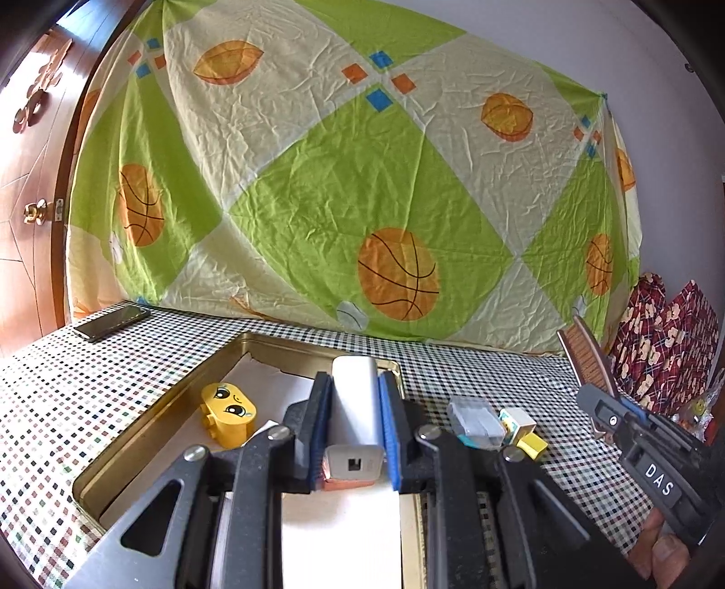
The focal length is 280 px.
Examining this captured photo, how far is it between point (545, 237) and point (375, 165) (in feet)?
1.26

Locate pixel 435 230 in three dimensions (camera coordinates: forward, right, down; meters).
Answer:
(0.454, 0.141, -0.137)

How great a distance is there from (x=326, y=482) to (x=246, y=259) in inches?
15.61

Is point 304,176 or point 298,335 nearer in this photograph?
point 304,176

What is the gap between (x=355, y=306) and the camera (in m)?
0.49

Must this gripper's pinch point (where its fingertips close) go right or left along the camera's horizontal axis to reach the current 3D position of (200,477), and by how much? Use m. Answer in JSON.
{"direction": "left", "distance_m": 0.041}

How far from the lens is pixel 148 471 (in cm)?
13.8

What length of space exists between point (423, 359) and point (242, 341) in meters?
0.30

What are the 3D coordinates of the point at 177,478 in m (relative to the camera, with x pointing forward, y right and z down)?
(0.053, -0.048, 0.046)

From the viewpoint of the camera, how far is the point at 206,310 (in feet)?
1.55

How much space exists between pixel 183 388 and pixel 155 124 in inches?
20.11

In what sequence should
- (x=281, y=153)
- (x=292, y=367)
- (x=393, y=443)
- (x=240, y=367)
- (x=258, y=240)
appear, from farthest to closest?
(x=258, y=240)
(x=281, y=153)
(x=292, y=367)
(x=240, y=367)
(x=393, y=443)

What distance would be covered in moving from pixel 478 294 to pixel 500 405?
22.8 centimetres

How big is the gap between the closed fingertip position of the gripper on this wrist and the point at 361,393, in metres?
0.02

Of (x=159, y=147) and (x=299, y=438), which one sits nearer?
(x=299, y=438)

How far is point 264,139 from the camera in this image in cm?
38.2

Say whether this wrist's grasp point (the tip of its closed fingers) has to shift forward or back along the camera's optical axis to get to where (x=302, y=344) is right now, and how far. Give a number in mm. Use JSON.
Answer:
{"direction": "forward", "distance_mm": 206}

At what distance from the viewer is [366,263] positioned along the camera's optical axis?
0.46 meters

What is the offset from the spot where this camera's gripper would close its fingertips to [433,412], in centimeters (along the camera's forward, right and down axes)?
(18.7, 9.8, 9.2)

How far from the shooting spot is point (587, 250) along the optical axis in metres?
0.49

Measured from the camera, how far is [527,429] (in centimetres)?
25.0

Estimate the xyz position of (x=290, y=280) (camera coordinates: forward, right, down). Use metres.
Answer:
(0.476, -0.112, -0.051)

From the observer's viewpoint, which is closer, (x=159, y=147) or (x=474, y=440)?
(x=474, y=440)

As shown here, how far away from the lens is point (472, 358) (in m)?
0.50

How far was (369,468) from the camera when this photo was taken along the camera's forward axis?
3.85 inches

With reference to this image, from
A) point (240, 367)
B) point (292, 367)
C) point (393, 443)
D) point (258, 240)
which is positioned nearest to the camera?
point (393, 443)

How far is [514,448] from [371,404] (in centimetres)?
5.7
